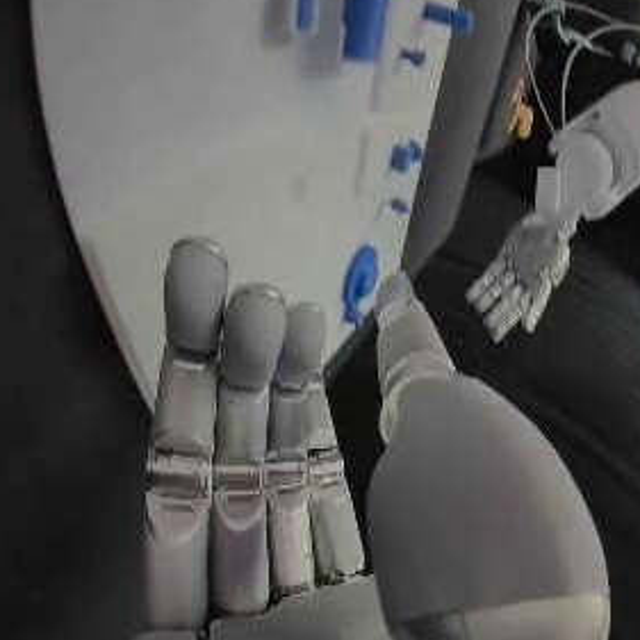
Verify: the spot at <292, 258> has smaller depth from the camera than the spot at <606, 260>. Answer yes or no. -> Yes.
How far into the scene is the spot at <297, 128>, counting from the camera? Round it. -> 18cm.
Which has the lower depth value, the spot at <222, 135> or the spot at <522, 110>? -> The spot at <222, 135>.
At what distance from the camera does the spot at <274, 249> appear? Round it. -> 21cm.
